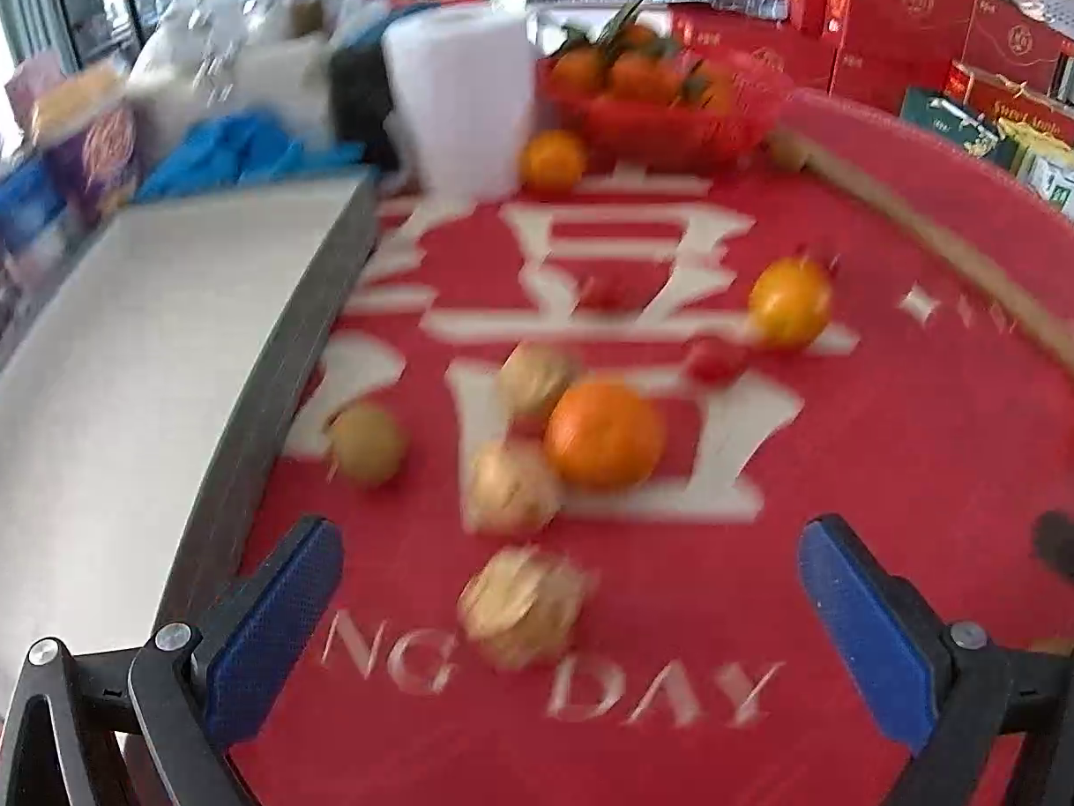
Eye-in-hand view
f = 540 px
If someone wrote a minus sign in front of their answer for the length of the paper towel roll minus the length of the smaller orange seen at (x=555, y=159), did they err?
yes
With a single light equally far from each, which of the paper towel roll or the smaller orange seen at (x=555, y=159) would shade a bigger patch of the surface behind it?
the paper towel roll
